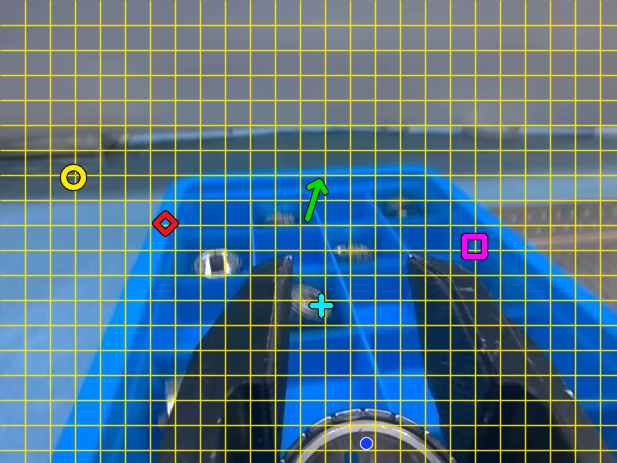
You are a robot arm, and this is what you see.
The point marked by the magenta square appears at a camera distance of 0.259 m.
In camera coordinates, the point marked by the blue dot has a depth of 0.072 m.
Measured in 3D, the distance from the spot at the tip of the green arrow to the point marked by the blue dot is 0.274 m.
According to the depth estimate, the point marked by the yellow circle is 0.483 m from the camera.
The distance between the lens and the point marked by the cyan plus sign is 0.218 m.
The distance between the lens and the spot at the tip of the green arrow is 0.332 m.
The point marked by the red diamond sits 0.253 m from the camera.
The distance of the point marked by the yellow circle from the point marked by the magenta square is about 0.485 m.
